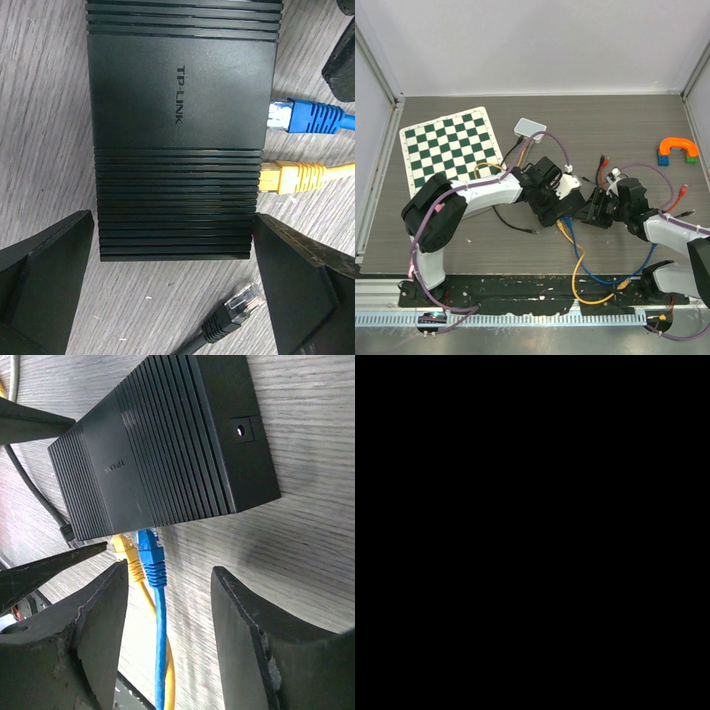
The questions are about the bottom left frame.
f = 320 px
<question>After going 0.03 meters forward, am I still short of the blue plug seen at (x=151, y=555)?</question>
<answer>Nope</answer>
